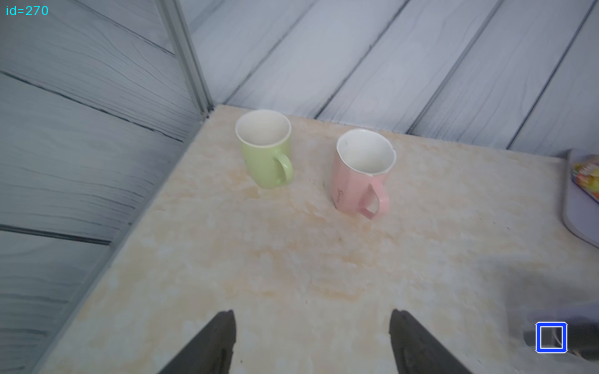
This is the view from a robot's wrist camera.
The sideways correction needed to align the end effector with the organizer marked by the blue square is 0.266 m to the right.
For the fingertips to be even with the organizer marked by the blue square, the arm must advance 0.075 m.
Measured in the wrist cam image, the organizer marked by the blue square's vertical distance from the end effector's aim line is 0.140 m down.
